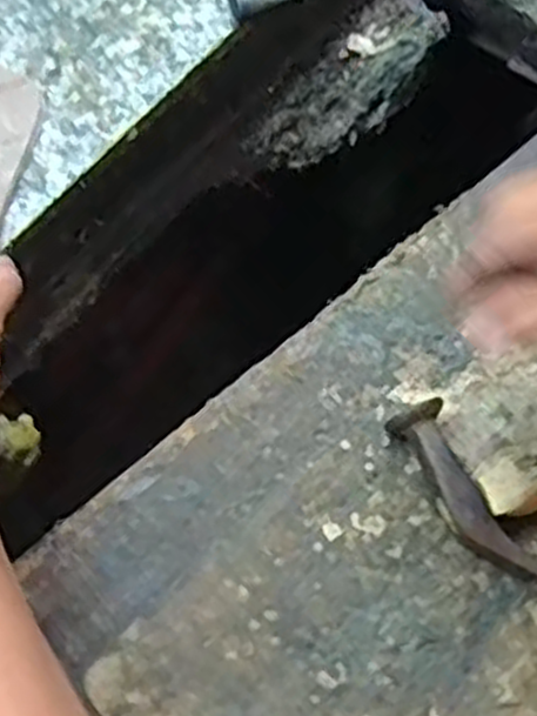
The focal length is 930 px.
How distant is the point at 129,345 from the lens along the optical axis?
39.57 inches

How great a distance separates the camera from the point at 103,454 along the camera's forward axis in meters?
1.03

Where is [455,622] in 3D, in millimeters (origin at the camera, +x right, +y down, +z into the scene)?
(95, 136, 491)

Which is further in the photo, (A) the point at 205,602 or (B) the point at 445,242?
(B) the point at 445,242

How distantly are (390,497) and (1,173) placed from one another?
269 millimetres

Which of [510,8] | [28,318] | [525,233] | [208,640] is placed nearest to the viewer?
[525,233]

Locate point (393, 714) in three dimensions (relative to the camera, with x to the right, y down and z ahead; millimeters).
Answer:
(62, 178, 473)

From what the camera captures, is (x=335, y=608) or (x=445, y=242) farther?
(x=445, y=242)

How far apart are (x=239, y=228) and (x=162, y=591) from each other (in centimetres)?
54.3

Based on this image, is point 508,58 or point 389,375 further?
point 508,58

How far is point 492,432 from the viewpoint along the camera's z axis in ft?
1.75

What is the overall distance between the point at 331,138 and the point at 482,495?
0.26 meters

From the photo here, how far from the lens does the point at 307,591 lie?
0.49m

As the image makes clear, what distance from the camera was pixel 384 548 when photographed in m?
0.50

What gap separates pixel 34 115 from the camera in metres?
0.49

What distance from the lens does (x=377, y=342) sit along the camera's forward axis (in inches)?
21.63

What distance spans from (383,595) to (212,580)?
0.295ft

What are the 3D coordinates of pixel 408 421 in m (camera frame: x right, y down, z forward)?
(0.075, 0.034, 0.512)

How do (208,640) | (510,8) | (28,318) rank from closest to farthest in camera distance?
(208,640), (28,318), (510,8)

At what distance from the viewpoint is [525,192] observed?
0.40 meters

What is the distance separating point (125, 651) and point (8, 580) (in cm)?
15.7

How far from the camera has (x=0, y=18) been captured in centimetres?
51.1

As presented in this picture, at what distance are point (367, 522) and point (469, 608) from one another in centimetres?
6.7
